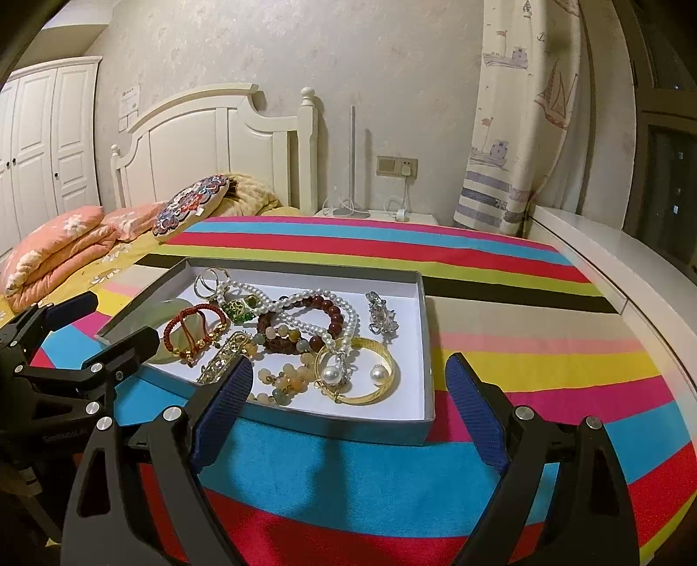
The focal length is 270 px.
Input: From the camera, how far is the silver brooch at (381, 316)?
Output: Around 23.4 cm
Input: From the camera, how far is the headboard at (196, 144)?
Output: Around 108.9 cm
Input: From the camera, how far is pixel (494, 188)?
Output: Around 71.6 cm
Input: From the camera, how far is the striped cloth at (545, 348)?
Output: Around 20.8 cm
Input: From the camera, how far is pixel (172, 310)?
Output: Around 23.8 cm
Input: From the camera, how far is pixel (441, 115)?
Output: Around 89.9 cm
